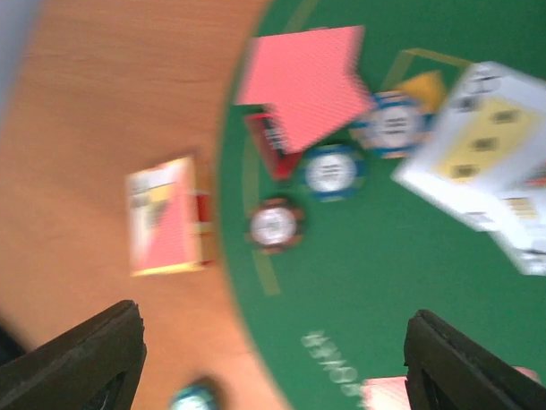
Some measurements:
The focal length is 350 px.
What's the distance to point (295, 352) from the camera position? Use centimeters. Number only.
24.8
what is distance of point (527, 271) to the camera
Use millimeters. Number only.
194
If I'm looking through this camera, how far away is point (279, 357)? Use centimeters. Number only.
25.3
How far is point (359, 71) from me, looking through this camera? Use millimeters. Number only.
251
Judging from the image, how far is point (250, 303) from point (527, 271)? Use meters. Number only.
0.180
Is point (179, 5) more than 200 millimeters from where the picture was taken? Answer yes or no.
Yes
